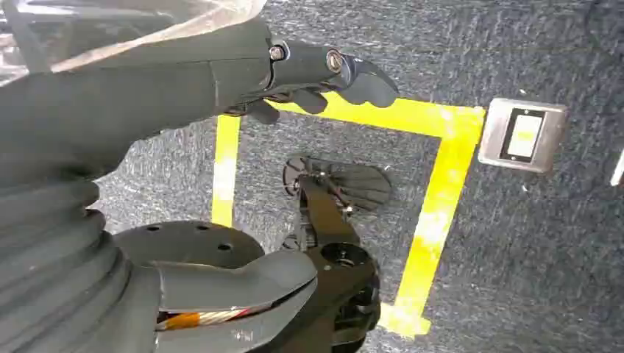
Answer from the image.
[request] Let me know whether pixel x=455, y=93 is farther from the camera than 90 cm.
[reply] nope
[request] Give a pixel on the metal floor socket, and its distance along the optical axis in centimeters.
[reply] x=523, y=135, 57.0 cm
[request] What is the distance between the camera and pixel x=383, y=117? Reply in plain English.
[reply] Pixel x=383, y=117 sits about 64.3 cm away.
